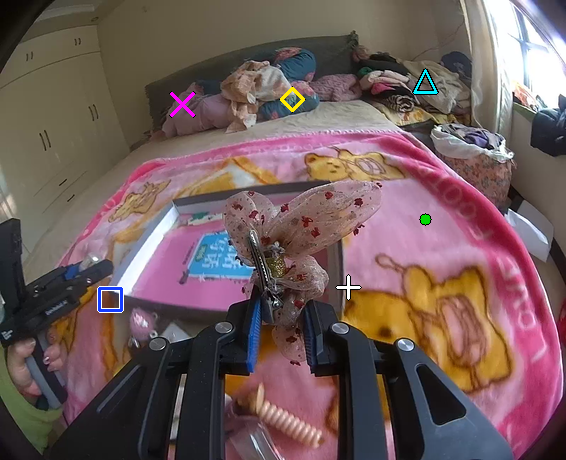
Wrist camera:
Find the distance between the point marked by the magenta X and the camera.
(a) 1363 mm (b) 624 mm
(a) 1363 mm

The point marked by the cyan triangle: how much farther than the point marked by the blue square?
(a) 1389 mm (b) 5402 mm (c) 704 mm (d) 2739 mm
(c) 704 mm

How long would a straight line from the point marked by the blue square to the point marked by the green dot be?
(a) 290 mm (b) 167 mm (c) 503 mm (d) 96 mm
(c) 503 mm

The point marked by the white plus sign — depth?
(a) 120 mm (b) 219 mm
(b) 219 mm

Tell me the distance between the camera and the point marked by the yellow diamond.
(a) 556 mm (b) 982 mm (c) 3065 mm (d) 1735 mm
(b) 982 mm

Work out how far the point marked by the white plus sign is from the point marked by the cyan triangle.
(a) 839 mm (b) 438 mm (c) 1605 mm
(c) 1605 mm

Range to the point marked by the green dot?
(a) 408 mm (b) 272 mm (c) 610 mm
(b) 272 mm

